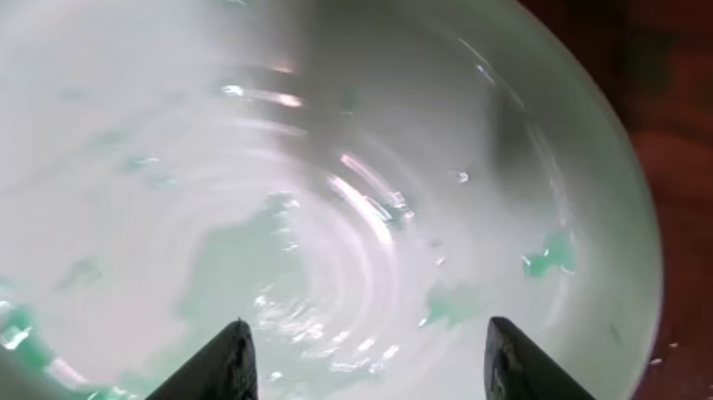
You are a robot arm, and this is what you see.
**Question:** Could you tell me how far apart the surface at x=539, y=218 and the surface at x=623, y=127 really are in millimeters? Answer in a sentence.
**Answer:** The distance separating the surface at x=539, y=218 and the surface at x=623, y=127 is roughly 36 mm.

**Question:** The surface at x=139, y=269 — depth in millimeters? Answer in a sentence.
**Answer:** In camera coordinates, the surface at x=139, y=269 has a depth of 159 mm.

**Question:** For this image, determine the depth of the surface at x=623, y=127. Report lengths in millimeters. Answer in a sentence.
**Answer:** The estimated depth of the surface at x=623, y=127 from the camera is 154 mm.

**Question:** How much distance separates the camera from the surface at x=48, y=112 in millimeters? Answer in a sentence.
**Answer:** The surface at x=48, y=112 has a depth from the camera of 139 mm.

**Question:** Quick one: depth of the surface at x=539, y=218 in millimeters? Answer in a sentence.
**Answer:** The camera is separated from the surface at x=539, y=218 by 161 mm.

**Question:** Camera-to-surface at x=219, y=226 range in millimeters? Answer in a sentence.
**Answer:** The range from the camera to the surface at x=219, y=226 is 155 mm.

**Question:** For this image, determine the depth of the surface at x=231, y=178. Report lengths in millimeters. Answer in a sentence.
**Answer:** The depth at the surface at x=231, y=178 is 149 mm.

